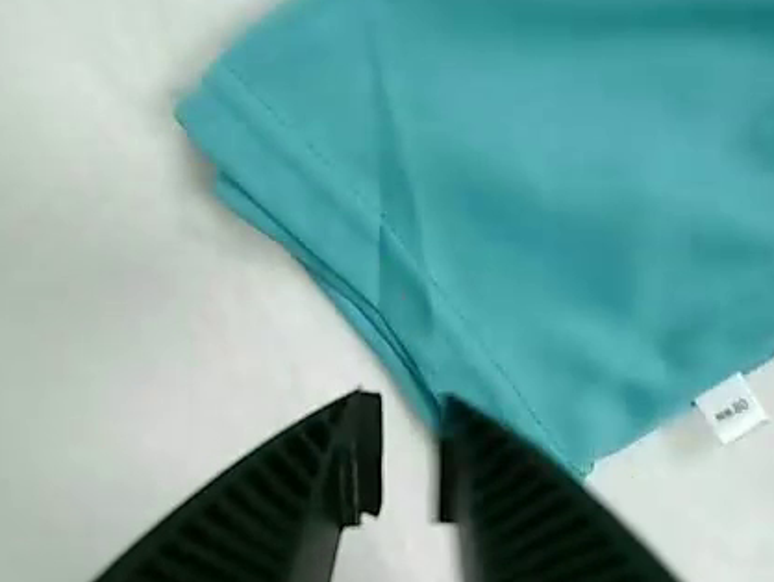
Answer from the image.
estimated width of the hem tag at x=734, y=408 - 14 mm
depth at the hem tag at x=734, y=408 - 225 mm
